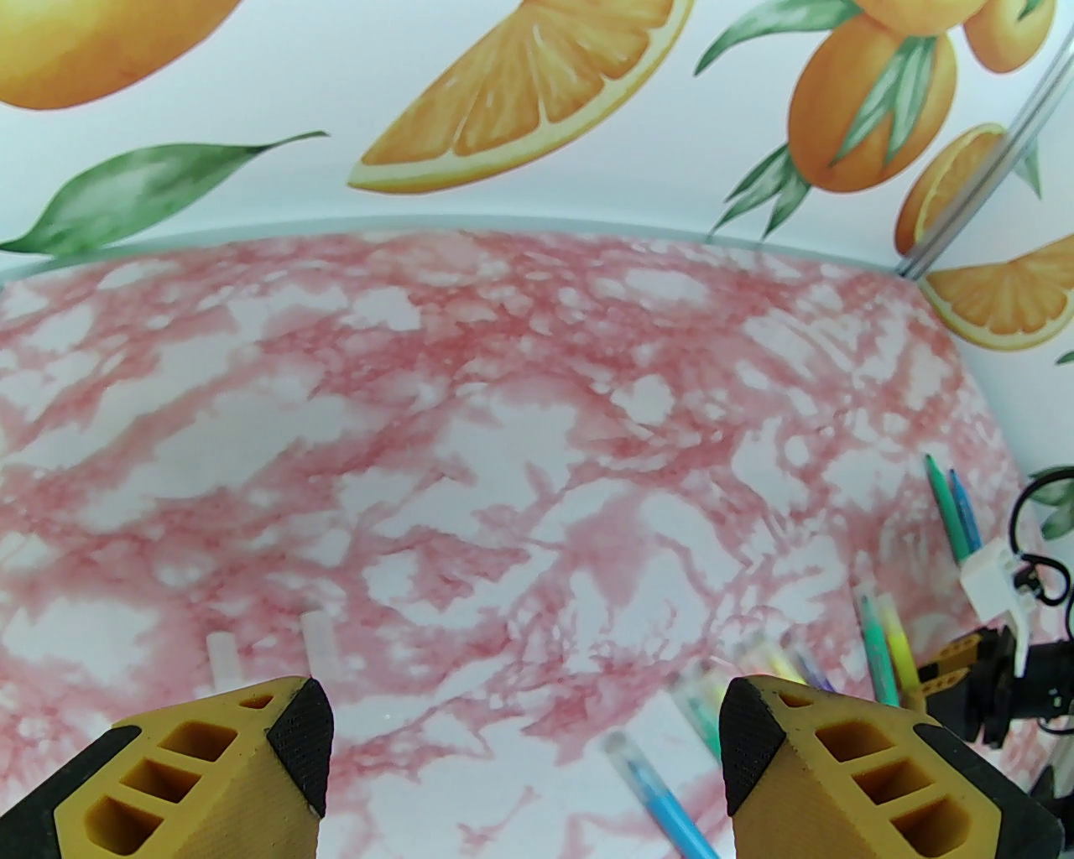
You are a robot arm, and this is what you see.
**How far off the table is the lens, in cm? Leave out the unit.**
28.9

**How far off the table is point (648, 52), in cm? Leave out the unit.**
16.7

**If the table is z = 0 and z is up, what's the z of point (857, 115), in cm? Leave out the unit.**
18.7

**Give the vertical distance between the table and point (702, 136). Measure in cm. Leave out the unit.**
10.0

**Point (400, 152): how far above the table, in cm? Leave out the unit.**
4.8

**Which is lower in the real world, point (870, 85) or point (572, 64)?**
point (572, 64)

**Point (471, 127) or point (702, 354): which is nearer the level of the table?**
point (702, 354)

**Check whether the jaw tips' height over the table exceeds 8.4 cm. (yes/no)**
yes

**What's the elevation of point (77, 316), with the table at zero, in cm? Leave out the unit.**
0.0

